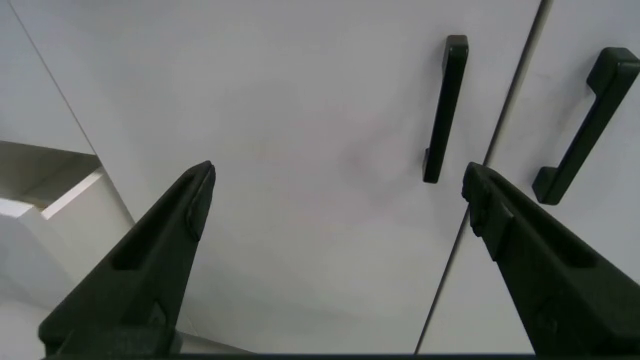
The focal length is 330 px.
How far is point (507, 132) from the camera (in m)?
0.230
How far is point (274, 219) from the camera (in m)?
0.361
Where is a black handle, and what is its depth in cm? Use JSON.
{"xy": [616, 68], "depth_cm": 17.3}
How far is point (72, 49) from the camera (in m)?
0.289
